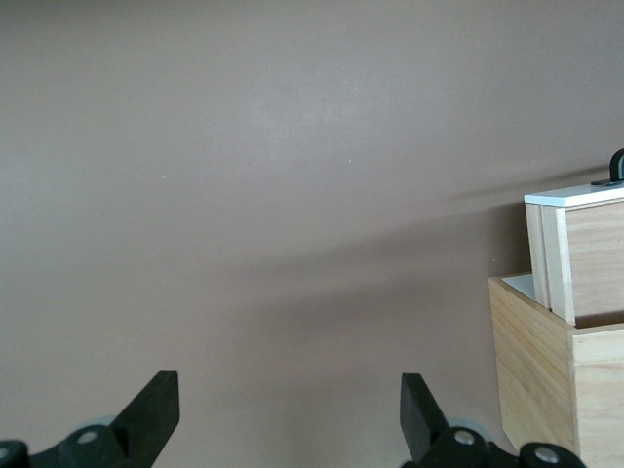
camera depth of the point at x=139, y=254:
57.7 centimetres
the point at x=160, y=73 depth (from camera):
52.6 centimetres
the point at x=185, y=19 observed depth:
51.1 centimetres
line length the point at x=337, y=165 to the point at x=243, y=347:
31.8 centimetres
line length the point at x=160, y=73 to the point at x=302, y=210:
27.6 centimetres
the point at x=476, y=62 camera distance:
50.6 centimetres
